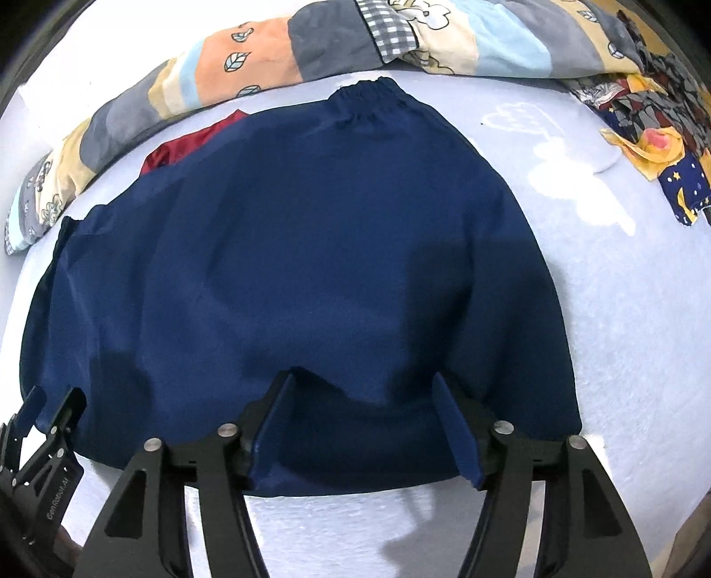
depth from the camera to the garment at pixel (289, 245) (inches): 5.3
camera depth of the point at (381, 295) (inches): 4.8
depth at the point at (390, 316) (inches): 4.7
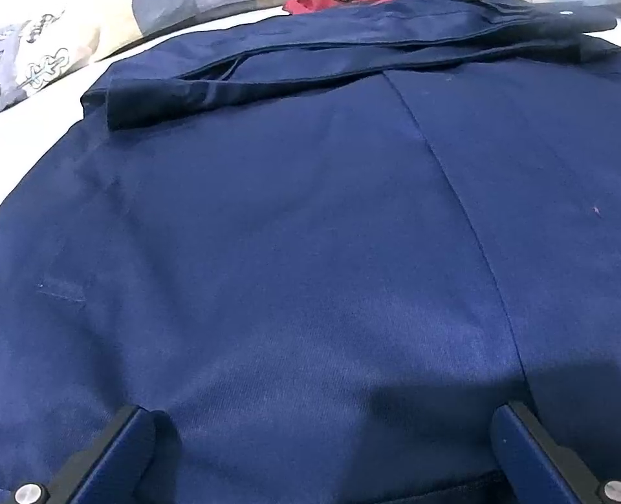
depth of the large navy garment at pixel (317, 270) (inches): 5.1
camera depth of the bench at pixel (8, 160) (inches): 12.6
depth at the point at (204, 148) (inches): 7.7
